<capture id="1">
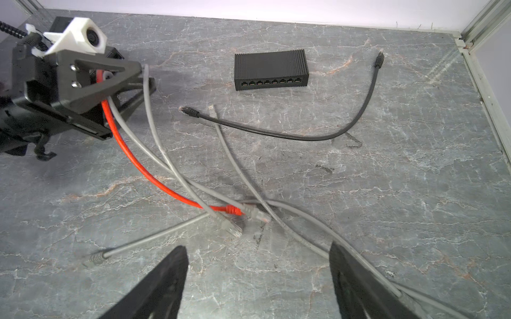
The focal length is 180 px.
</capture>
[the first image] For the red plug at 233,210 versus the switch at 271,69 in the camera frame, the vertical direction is down.
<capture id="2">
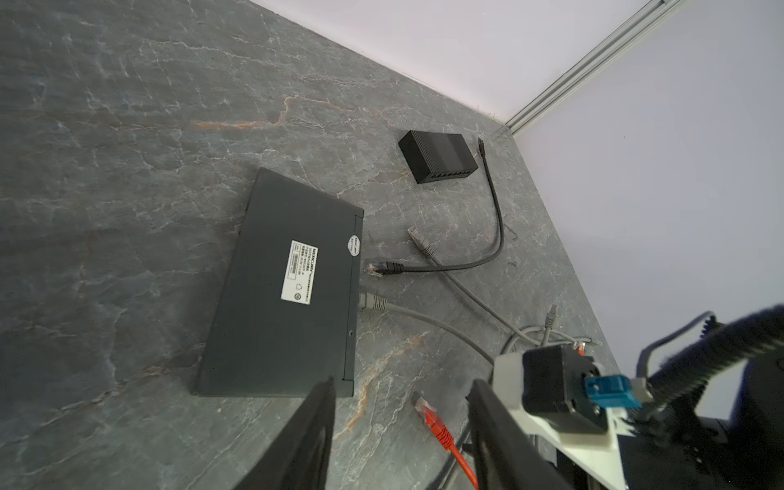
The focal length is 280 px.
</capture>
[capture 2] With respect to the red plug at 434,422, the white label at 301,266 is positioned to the left in the frame.
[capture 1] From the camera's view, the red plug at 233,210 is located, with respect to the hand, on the left.
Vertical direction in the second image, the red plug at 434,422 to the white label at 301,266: up.
